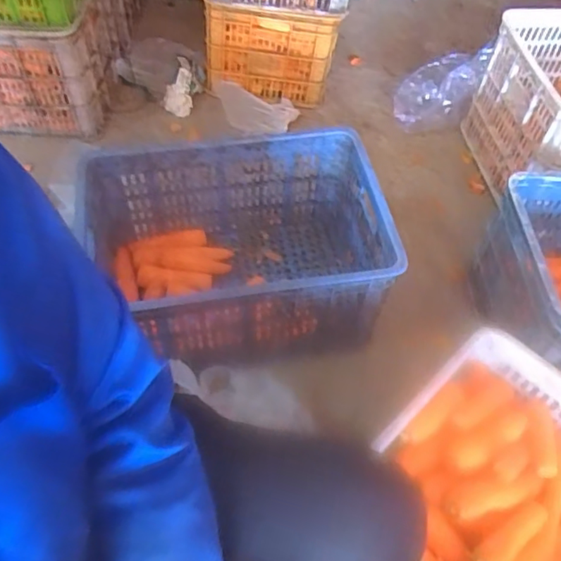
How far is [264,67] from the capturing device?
5.027 feet

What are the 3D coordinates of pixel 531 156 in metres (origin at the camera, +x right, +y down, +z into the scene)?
(0.573, -0.282, 1.268)

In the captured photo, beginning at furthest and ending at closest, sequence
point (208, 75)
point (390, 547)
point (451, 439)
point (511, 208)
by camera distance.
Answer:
point (208, 75) > point (511, 208) > point (451, 439) > point (390, 547)

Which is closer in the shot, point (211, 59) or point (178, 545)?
point (178, 545)

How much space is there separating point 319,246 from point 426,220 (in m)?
0.319

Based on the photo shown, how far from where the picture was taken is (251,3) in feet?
4.553

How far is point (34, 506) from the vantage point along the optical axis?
273mm

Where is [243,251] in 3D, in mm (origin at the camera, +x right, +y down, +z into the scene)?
(-83, -64, 1250)

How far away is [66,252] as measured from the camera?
0.352 meters

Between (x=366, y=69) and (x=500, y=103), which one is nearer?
(x=500, y=103)

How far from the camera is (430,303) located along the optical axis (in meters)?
1.229

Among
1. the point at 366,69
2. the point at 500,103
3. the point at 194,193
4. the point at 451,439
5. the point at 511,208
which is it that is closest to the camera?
the point at 451,439

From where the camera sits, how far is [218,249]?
4.049 ft

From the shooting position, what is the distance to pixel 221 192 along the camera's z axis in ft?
3.886

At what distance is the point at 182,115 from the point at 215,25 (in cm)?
25.1

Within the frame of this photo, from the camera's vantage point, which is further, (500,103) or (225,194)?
(500,103)

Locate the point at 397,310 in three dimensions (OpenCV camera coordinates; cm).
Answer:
(26.0, 6.7, 124.1)

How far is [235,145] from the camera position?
3.503ft

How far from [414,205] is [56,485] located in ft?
4.228

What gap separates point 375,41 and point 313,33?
21.63 inches

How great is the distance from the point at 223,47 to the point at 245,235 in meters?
0.569

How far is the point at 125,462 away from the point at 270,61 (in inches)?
53.05

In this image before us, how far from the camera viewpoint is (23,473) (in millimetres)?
266
